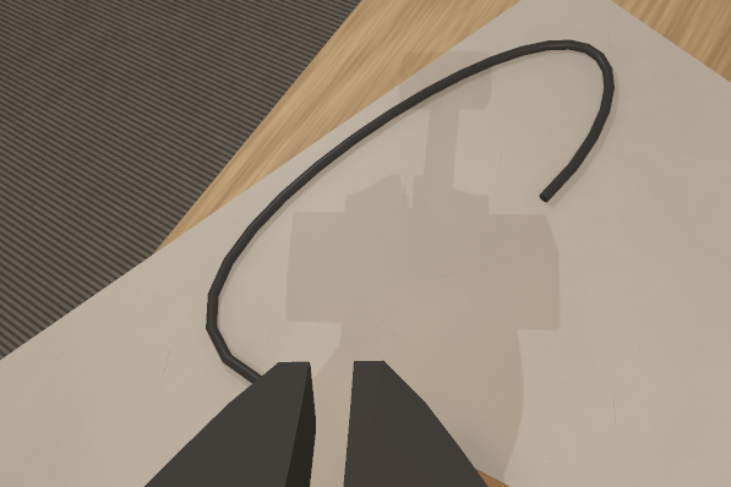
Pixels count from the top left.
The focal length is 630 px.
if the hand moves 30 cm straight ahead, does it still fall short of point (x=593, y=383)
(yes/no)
No.
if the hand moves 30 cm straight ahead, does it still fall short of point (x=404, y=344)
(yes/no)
No.
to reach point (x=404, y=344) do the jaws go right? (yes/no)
Yes.
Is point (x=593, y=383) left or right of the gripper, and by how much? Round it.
11 cm right.
